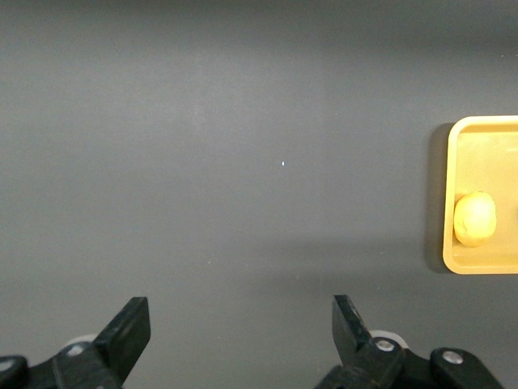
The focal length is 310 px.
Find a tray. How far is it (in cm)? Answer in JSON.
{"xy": [482, 142], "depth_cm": 53.3}
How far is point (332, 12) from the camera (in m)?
0.514
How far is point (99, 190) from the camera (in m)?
0.556
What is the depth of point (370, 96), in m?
0.529
